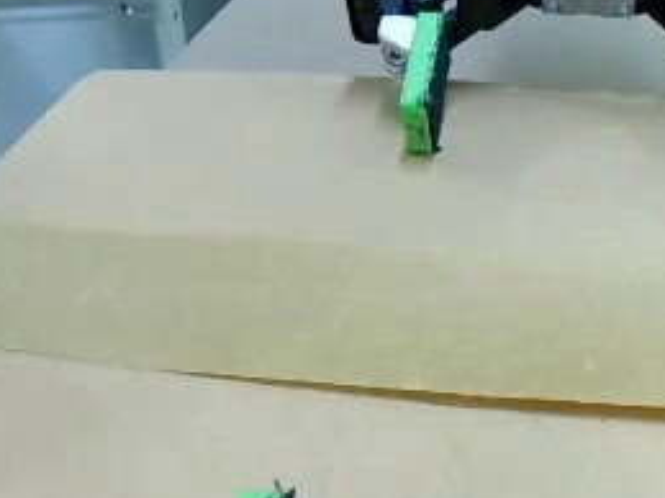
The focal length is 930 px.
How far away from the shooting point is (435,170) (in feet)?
0.864

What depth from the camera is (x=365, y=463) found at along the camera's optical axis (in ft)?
0.554

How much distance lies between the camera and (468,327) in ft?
0.640

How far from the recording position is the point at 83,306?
0.216 metres

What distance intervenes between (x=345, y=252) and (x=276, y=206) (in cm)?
2.8

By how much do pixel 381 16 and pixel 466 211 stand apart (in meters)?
0.078

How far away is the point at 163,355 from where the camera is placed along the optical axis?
7.82 inches

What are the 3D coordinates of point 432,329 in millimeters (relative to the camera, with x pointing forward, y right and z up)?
(195, 21, -17)

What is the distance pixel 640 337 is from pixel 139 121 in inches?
6.67

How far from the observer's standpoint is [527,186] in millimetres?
252

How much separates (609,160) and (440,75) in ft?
0.183

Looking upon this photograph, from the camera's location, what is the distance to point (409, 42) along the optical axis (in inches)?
10.64

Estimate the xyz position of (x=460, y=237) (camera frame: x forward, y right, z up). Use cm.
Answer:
(22.2, 3.1, 0.3)

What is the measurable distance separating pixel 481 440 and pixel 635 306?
51mm

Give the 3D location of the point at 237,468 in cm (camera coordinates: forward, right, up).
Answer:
(17.1, -1.8, -4.1)

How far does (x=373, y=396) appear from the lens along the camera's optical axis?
0.598 feet

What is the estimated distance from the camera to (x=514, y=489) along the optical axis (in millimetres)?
159
